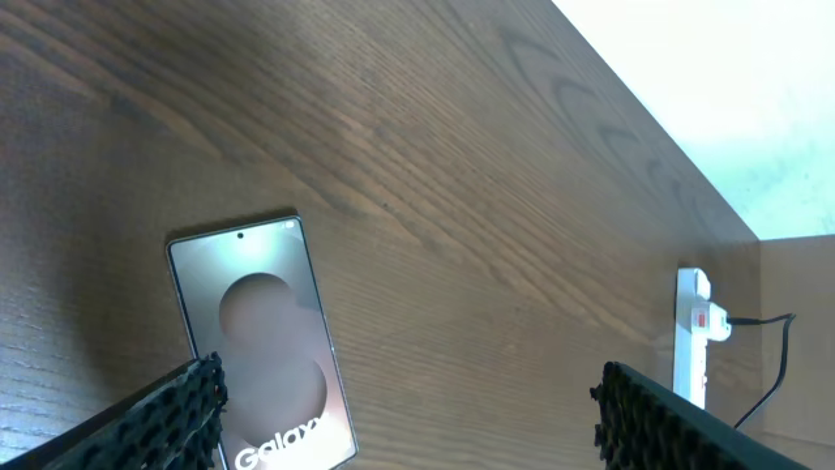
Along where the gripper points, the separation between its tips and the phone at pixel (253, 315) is 13 centimeters.
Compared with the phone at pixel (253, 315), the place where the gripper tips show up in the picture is lower.
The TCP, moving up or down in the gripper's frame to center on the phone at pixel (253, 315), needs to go 8 centimeters down.
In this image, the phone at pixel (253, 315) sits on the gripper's left.
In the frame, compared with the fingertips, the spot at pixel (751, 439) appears lower.
